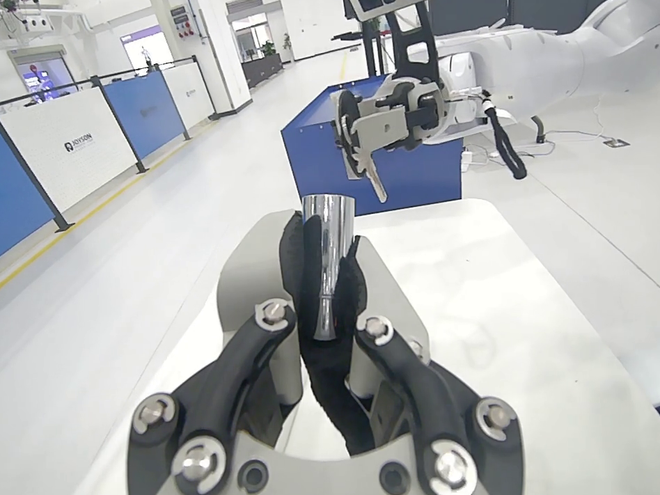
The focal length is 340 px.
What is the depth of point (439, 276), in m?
0.56
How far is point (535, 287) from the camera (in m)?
0.49
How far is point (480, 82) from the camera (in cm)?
36.4
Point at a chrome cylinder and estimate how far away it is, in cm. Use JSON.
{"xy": [334, 210], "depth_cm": 11.5}
